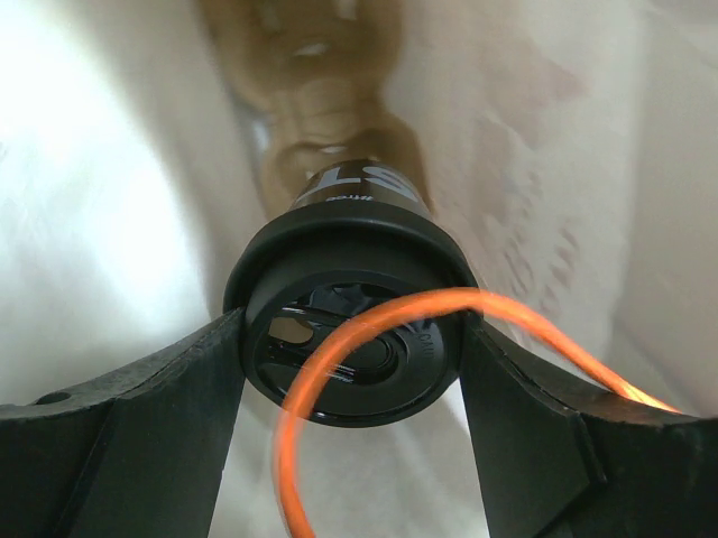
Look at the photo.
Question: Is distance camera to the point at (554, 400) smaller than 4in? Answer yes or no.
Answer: Yes.

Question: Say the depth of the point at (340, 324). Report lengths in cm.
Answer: Looks like 13.4cm.

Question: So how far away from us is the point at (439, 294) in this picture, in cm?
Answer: Roughly 12.7cm from the viewpoint.

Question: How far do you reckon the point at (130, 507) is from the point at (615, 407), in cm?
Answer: approx 8.4cm

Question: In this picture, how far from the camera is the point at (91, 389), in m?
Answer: Around 0.082m.

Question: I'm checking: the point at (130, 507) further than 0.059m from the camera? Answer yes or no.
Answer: Yes.

